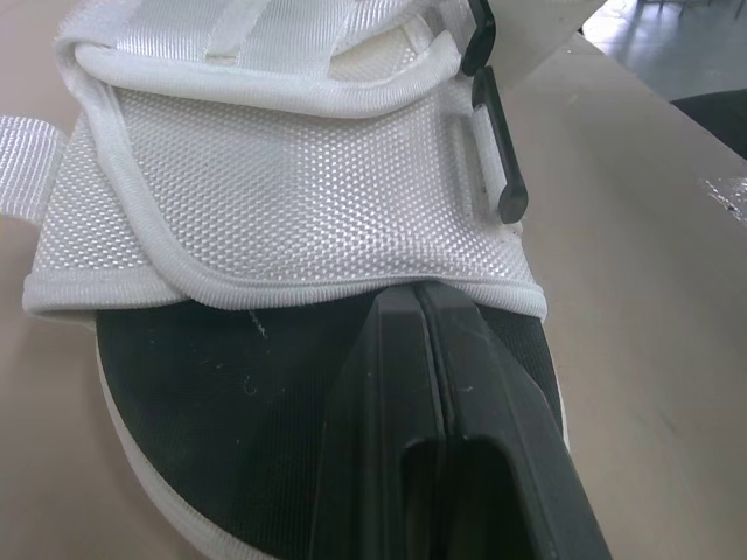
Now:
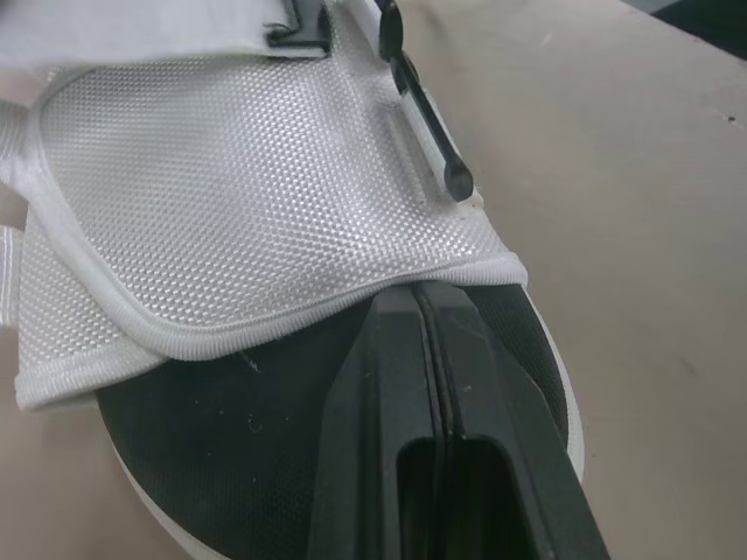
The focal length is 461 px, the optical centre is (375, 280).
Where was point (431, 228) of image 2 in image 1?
[472, 241]
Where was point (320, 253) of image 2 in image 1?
[363, 235]
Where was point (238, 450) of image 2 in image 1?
[238, 403]
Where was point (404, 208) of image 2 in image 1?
[451, 215]
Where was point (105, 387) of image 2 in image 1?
[115, 310]
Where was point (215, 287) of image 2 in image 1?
[252, 241]
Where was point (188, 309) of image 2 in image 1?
[220, 255]
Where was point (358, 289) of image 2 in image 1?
[390, 279]
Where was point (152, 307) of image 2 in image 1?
[185, 244]
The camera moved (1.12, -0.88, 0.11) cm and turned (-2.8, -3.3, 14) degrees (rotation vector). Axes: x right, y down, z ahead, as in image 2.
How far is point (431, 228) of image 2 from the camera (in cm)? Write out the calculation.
Match in image 1: (472, 241)
Lens distortion: small
Corrected for the turn = (472, 241) rotated by (2.8, 3.3, -14) degrees = (485, 192)
Shift in x = 485 − 431 = 54 px
Pixels from centre = 485 − 375 = 110 px
Depth = (focal length × move right − pixels from centre × move ahead) ÷ shift = (461 × 1.12 − 110 × 0.11) ÷ 54 = (516.32 − 12.1) ÷ 54 = 504.22 ÷ 54 = 9.3 cm
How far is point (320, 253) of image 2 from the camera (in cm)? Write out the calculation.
Match in image 1: (363, 235)
Lens distortion: small
Corrected for the turn = (363, 235) rotated by (2.8, 3.3, -14) degrees = (376, 213)
Shift in x = 376 − 320 = 56 px
Pixels from centre = 376 − 375 = 1 px
Depth = (focal length × move right − pixels from centre × move ahead) ÷ shift = (461 × 1.12 − 1 × 0.11) ÷ 56 = (516.32 − 0.11) ÷ 56 = 516.21 ÷ 56 = 9.2 cm
